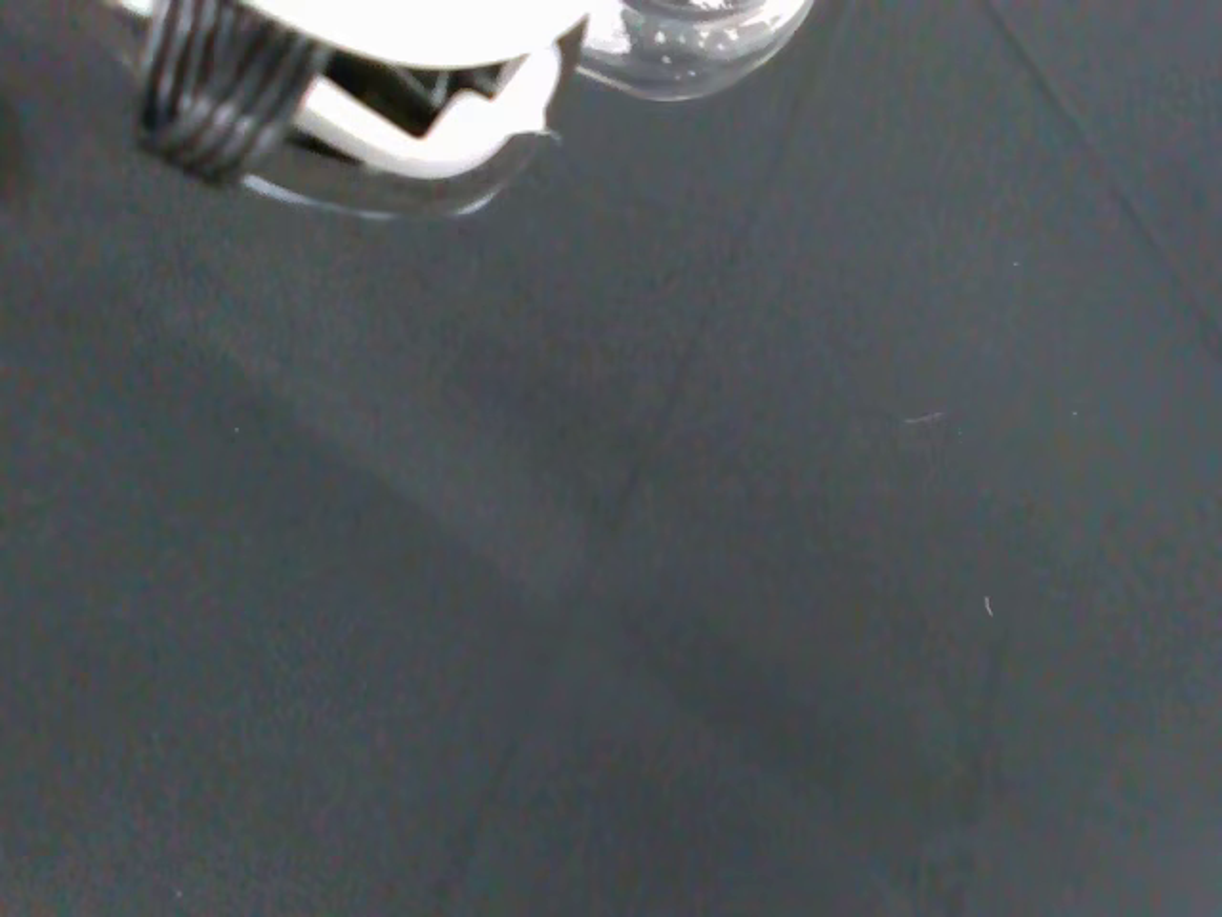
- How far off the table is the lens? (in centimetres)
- Around 29.9 cm
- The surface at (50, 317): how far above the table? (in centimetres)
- Around 0.0 cm
